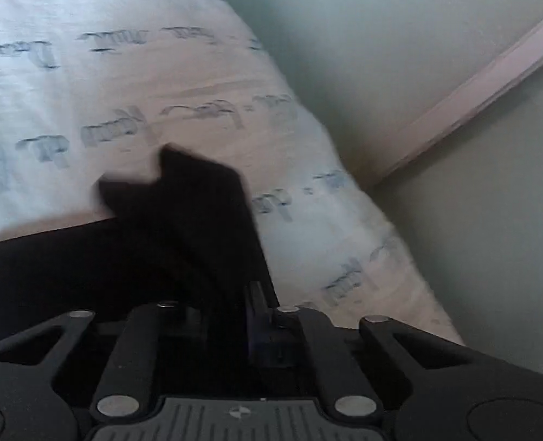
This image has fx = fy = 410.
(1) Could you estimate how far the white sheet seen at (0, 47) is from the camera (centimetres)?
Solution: Estimated at 16.6 centimetres.
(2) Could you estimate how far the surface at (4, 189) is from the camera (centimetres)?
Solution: Estimated at 14.7 centimetres.
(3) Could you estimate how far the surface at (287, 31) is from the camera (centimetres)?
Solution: Estimated at 57.1 centimetres.
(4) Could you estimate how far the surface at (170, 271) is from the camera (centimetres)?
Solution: Estimated at 16.0 centimetres.
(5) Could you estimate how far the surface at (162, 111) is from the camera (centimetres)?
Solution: Estimated at 21.2 centimetres.
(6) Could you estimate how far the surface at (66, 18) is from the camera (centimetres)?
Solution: Estimated at 19.8 centimetres.
